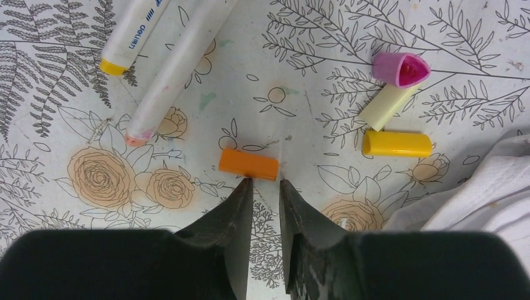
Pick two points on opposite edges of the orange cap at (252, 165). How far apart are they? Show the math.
Actual span ≈ 3.2 cm
Edge pixels: (220, 158), (278, 171)
Span in pixels = √((278 − 220)² + (171 − 158)²) = 59 px
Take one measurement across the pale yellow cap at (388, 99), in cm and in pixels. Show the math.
Actual span ≈ 1.2 cm
Edge pixels: (380, 91), (399, 109)
Span in pixels = √((399 − 380)² + (109 − 91)²) = 26 px
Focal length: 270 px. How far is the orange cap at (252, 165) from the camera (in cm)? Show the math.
Distance from the camera = focal length × actual span ÷ span in pixels = 270 × 3.2 ÷ 59 = 14.6 cm
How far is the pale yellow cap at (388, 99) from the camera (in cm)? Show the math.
Distance from the camera = focal length × actual span ÷ span in pixels = 270 × 1.2 ÷ 26 = 12.5 cm
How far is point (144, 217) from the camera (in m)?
0.165
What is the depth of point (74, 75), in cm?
13.6
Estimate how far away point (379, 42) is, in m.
0.123
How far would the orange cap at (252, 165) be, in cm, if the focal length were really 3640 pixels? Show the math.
Distance from the camera = focal length × actual span ÷ span in pixels = 3640 × 3.2 ÷ 59 = 197.4 cm
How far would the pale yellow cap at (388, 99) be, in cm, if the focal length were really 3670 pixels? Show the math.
Distance from the camera = focal length × actual span ÷ span in pixels = 3670 × 1.2 ÷ 26 = 169.4 cm
